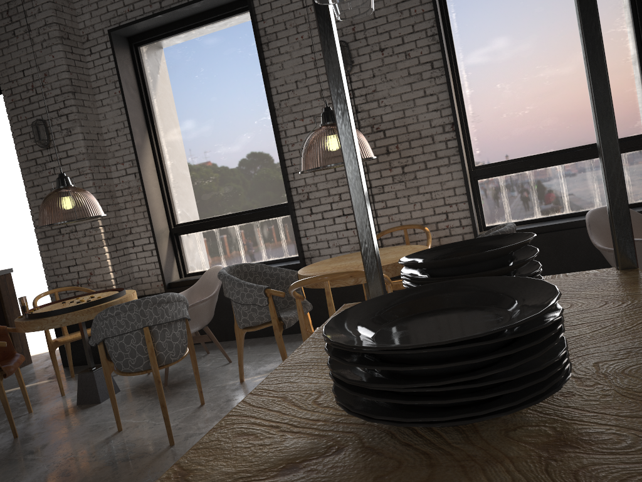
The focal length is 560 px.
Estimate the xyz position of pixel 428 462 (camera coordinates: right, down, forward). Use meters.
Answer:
(0.11, 0.25, 0.58)

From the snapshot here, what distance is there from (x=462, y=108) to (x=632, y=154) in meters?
1.46

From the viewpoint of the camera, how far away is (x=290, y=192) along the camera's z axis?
530 cm

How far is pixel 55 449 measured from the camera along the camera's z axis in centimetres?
369

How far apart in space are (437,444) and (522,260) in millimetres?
495

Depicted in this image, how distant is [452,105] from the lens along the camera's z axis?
470 centimetres

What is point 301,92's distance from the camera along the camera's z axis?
5163 mm

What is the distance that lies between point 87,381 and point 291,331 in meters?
1.88

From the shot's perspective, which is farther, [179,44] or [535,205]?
[179,44]

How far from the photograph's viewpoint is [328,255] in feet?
17.4

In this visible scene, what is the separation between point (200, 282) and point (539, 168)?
326 cm

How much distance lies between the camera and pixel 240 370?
4304 mm

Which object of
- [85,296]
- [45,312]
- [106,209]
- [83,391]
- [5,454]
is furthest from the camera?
[106,209]

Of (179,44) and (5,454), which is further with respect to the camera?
(179,44)

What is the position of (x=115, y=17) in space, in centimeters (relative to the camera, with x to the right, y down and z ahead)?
(-210, -216, 568)

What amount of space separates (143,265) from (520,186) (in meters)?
3.89

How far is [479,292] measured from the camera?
2.65ft

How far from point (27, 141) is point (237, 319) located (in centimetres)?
339

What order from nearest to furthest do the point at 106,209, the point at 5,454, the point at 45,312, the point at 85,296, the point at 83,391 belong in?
the point at 5,454 → the point at 45,312 → the point at 83,391 → the point at 85,296 → the point at 106,209

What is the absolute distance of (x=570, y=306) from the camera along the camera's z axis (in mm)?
1034

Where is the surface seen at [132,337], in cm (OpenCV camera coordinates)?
(-115, 66, 340)

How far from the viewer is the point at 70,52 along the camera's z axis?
5.66 metres

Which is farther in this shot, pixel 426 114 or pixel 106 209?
pixel 106 209
